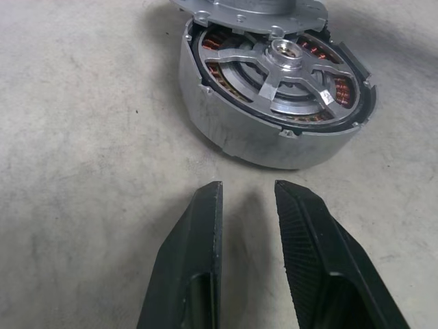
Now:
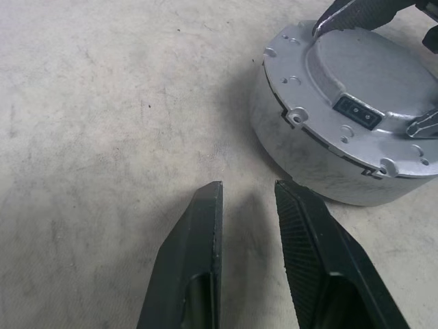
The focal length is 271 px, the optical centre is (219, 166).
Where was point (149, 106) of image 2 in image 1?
[136, 112]
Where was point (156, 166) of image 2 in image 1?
[143, 174]
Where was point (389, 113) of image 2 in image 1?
moved
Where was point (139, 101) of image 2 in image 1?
[126, 107]
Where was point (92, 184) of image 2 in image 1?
[75, 194]
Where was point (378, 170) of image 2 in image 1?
moved
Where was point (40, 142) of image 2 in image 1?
[21, 150]
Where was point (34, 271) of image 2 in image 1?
[12, 289]
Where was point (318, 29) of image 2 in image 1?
moved
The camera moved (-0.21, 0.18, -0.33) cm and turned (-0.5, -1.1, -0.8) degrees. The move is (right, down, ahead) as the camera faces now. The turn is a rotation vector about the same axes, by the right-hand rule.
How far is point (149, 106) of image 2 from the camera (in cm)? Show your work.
Match in image 1: (136, 112)
Lens distortion: small
Corrected for the turn = (136, 112) rotated by (0.5, 1.1, 0.8) degrees = (142, 109)
Disparity in x = 142 − 149 = -7 px, too small to triangulate
Depth by eye ≈ 12.5 cm
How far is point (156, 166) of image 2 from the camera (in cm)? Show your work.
Match in image 1: (143, 174)
Lens distortion: small
Corrected for the turn = (143, 174) rotated by (0.5, 1.1, 0.8) degrees = (149, 171)
Disparity in x = 149 − 156 = -7 px, too small to triangulate
Depth by eye ≈ 10.8 cm
